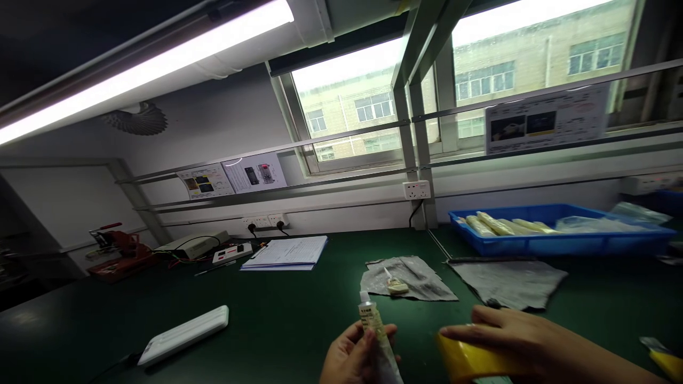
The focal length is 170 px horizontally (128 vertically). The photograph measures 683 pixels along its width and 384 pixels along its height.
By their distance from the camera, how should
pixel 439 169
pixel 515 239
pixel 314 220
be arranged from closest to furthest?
pixel 515 239
pixel 439 169
pixel 314 220

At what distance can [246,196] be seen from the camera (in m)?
0.85

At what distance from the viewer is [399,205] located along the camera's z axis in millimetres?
811

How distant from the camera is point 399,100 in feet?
1.82

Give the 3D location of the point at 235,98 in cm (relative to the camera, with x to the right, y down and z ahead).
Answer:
(-45.6, -55.4, 73.3)

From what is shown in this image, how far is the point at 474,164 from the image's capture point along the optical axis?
707 millimetres

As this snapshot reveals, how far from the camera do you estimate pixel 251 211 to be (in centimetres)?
93.8

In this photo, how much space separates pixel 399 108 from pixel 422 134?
14.0 centimetres

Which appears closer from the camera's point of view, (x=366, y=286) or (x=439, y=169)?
(x=366, y=286)

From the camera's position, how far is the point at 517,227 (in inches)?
20.37

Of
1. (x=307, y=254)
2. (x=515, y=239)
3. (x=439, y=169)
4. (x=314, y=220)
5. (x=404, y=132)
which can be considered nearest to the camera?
(x=515, y=239)

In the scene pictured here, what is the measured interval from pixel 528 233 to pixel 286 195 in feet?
2.92

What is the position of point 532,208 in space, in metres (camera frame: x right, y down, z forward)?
(0.719, 0.076, 0.618)

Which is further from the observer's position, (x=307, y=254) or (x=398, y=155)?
(x=398, y=155)

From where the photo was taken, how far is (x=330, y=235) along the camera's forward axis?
90.3 cm

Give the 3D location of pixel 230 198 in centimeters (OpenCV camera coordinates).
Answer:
(-57.3, 3.5, 88.2)

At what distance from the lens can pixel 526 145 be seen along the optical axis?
533mm

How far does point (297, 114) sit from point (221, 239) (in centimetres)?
99.4

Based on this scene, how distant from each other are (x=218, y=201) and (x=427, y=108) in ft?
4.00

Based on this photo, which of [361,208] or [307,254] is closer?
[307,254]

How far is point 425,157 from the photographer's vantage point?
0.62 metres

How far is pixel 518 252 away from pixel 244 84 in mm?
1222

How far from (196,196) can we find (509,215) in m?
1.43
